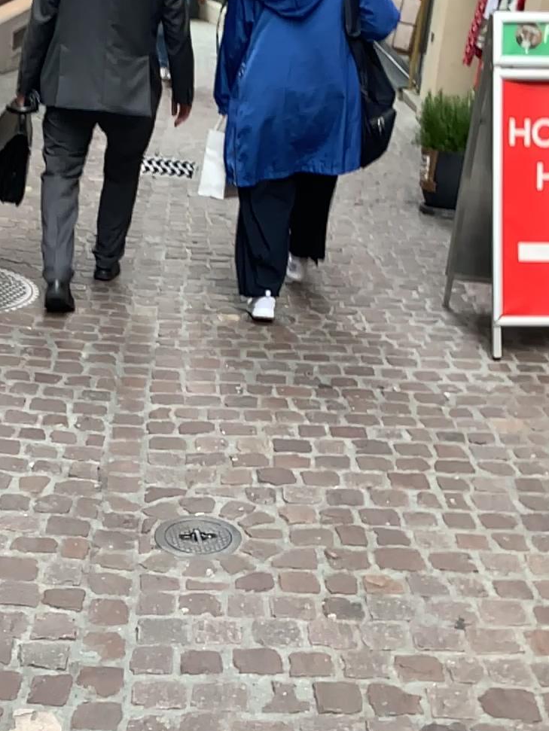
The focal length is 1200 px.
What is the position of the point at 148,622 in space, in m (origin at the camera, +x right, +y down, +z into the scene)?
(-0.26, 0.54, 2.51)

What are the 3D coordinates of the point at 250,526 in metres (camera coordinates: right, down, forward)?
(-0.06, 0.39, 2.95)

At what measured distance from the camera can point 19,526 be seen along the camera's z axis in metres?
2.83

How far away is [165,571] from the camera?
271cm

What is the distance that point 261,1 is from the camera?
4235 millimetres

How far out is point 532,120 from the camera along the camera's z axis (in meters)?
4.25

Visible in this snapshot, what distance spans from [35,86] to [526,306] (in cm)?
193

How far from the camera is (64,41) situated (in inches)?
165

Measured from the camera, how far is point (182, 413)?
3.60m

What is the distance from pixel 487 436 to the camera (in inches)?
141

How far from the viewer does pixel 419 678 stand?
2.38 m

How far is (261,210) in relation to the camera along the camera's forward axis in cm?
465

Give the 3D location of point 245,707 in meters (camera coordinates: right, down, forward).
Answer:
(-0.06, 0.64, 2.26)
